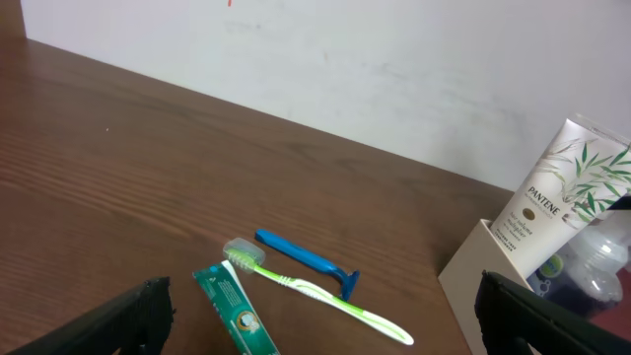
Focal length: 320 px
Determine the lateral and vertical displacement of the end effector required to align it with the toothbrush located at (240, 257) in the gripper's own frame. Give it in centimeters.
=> 7.1 left; 12.3 down
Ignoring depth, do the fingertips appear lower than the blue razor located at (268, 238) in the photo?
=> yes
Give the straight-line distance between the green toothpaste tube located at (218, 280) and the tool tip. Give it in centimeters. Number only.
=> 20.0
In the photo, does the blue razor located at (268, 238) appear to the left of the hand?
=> yes
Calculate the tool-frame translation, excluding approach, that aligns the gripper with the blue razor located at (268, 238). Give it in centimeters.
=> 5.0 left; 12.7 down
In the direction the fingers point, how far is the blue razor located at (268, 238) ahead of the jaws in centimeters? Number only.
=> 19.7
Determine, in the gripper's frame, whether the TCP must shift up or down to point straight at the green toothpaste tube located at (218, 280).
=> down
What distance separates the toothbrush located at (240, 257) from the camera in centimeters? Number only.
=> 29.5
